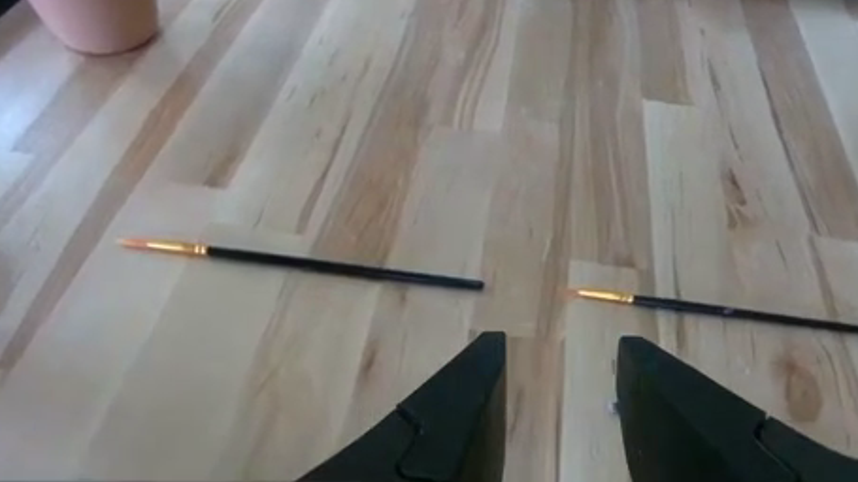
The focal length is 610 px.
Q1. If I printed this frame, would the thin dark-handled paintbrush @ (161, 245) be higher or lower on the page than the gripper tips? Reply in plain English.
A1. The thin dark-handled paintbrush @ (161, 245) is higher in the frame.

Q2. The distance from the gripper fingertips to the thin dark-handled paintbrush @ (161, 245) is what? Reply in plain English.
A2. approx 250 millimetres

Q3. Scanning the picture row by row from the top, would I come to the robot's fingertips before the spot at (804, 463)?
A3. Yes.

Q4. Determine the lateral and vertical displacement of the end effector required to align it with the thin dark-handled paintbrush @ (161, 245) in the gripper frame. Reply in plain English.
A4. The gripper should go 176 millimetres left and 33 millimetres down.

